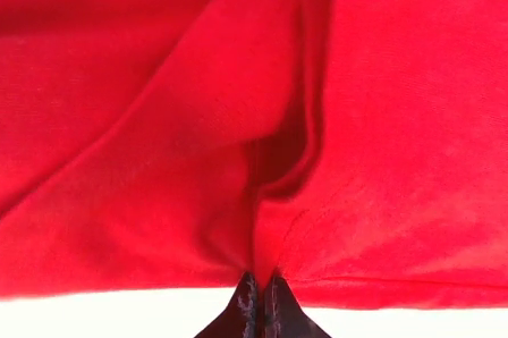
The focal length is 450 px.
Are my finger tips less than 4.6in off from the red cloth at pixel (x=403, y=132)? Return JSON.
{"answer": true}
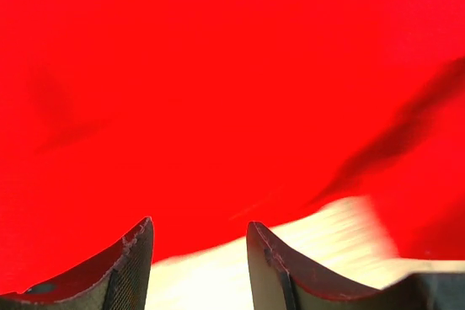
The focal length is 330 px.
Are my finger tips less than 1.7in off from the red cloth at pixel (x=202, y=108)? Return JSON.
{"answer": false}
